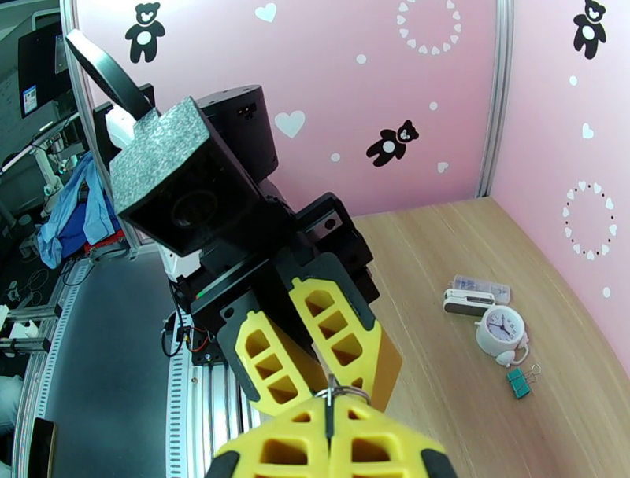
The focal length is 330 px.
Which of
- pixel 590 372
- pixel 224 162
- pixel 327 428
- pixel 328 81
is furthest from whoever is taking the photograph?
pixel 328 81

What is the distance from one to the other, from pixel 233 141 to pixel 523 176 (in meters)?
0.812

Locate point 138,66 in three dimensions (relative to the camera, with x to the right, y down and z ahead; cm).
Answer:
(-41.0, -39.4, 53.8)

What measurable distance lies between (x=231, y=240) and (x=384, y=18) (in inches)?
27.29

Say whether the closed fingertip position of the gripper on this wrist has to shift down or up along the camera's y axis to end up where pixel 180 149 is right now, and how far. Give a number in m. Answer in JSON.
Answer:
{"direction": "up", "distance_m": 0.078}

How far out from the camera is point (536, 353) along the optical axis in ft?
1.613

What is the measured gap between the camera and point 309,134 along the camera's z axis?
0.738 metres

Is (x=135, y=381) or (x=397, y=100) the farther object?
(x=397, y=100)

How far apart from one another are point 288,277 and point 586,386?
0.618m

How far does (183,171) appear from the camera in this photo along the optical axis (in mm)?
89

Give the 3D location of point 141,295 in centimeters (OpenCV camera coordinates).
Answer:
(-41.7, 10.7, 65.0)

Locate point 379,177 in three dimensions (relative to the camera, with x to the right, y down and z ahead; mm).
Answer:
(138, -183, 847)

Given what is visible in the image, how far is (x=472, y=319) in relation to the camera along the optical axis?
57.0 centimetres

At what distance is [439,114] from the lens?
76.6 centimetres

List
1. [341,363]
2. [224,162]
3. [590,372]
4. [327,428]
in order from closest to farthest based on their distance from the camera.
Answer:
1. [327,428]
2. [224,162]
3. [341,363]
4. [590,372]

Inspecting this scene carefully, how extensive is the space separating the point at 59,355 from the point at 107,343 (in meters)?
0.149

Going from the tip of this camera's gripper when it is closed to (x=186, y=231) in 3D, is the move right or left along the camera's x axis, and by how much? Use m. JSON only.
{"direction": "left", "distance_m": 0.052}

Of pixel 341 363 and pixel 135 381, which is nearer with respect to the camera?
pixel 341 363

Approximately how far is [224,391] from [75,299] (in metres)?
0.502

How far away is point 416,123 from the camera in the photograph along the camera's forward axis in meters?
0.772

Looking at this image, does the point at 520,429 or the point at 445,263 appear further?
the point at 445,263

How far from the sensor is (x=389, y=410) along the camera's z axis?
45.2 centimetres

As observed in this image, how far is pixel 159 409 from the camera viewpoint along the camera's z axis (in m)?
0.449

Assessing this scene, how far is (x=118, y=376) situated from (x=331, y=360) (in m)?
0.576

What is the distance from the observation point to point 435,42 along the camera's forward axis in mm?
643

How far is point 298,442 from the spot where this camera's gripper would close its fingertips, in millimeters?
23

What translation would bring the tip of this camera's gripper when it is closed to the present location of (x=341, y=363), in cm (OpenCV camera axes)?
(0.3, -0.5, 3.1)
